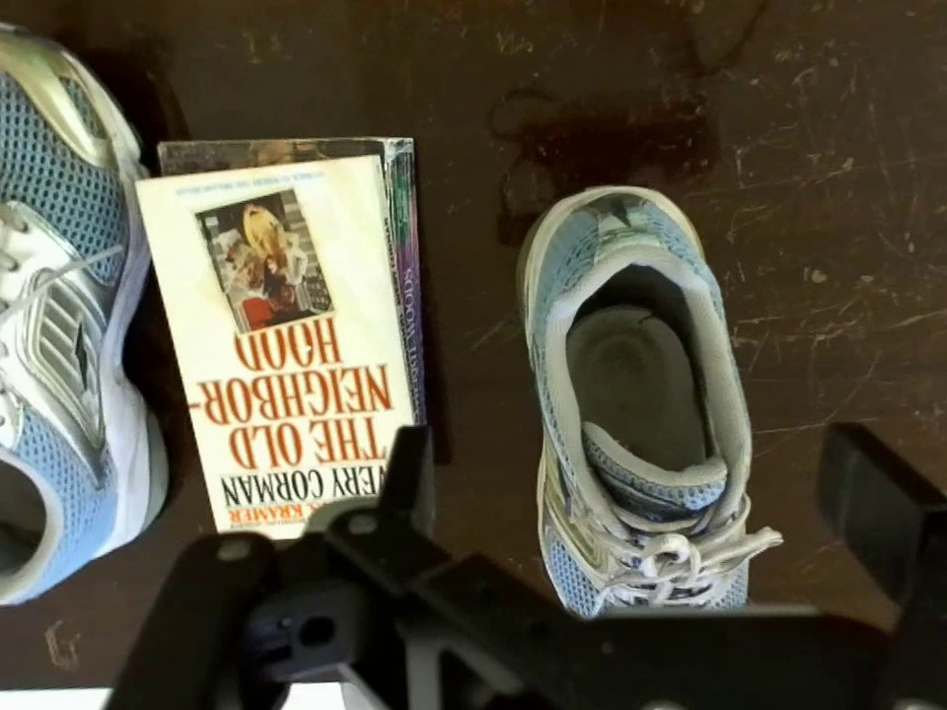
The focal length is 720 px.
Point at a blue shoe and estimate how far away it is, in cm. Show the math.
Location: (645, 543)
Edges: (545, 428), (738, 379)
Size in pixels = √((738 − 545)² + (428 − 379)²) = 199 px
Real size ≈ 7.5 cm
Distance from the camera = focal length × real size / size in pixels = 720 × 7.5 / 199 = 27.1 cm
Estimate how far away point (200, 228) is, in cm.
31.9
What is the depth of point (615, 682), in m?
0.07
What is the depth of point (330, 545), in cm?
11.2
